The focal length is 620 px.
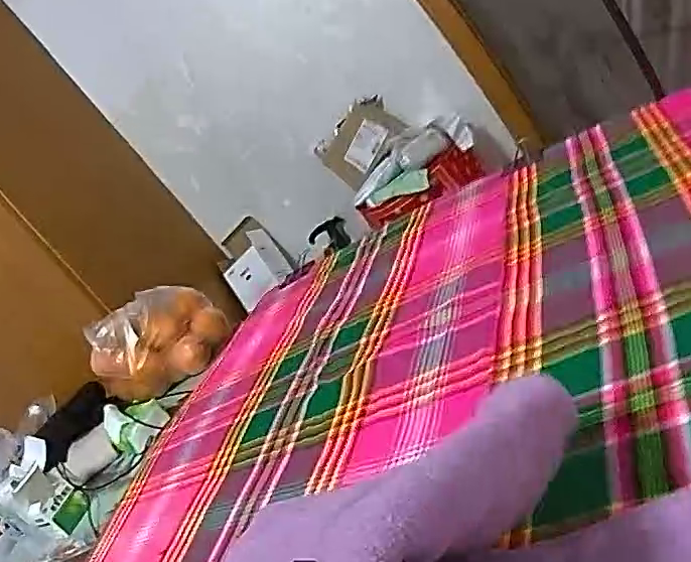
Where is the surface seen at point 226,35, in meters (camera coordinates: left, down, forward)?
(0.326, -0.702, 1.628)

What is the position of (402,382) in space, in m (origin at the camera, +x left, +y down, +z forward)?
(-0.038, 0.068, 0.411)

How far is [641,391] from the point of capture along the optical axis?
0.859 ft

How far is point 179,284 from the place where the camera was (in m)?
1.726

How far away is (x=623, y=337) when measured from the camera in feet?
0.993

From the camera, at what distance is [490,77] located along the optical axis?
1538mm

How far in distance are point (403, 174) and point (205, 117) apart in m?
0.662

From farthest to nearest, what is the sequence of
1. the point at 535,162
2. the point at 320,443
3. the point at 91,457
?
the point at 91,457 > the point at 535,162 > the point at 320,443

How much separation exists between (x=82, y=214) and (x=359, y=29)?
2.835 ft

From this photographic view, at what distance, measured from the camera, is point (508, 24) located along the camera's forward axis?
5.558ft

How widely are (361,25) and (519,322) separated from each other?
1368mm

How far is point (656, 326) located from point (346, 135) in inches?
54.20

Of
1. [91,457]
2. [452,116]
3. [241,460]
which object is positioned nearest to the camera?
[241,460]

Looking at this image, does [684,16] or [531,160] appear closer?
[531,160]

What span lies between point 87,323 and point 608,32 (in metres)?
1.668

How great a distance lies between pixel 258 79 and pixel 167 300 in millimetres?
746

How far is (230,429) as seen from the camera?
0.541 m

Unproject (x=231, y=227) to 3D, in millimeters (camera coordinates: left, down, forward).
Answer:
(355, -175, 1927)

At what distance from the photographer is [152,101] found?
176.7 centimetres

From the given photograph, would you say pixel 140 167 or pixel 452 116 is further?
pixel 140 167

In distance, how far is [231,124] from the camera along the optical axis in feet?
5.775

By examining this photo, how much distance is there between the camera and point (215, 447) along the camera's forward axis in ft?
1.742

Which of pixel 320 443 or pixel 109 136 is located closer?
pixel 320 443
